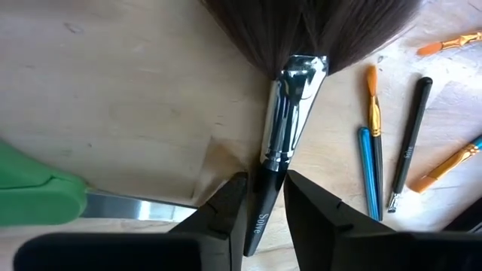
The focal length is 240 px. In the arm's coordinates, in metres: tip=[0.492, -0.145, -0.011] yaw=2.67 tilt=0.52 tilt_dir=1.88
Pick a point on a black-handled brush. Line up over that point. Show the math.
Black-handled brush: pixel (280, 150)
Where the gripper would land: (265, 180)
Error right in the picture ≈ 0.003 m
Error up in the picture ≈ 0.021 m
Picture right, in the arm's axes = (cos(yaw), sin(yaw)) = (cos(2.67), sin(2.67)) = (-0.891, 0.454)
Picture up, in the arm's axes = (-sin(yaw), cos(yaw)) = (-0.454, -0.891)
Move = error right × picture right + error up × picture up = 0.003 × (-0.891, 0.454) + 0.021 × (-0.454, -0.891) = (-0.012, -0.017) m
Target = tip + move = (0.492, -0.145) + (-0.012, -0.017) = (0.480, -0.162) m
Distance to move = √((-0.012)² + (-0.017)²) = 0.021 m
Lined up to begin with (within 0.02 m)? 0.021 ≥ 0.02, so no
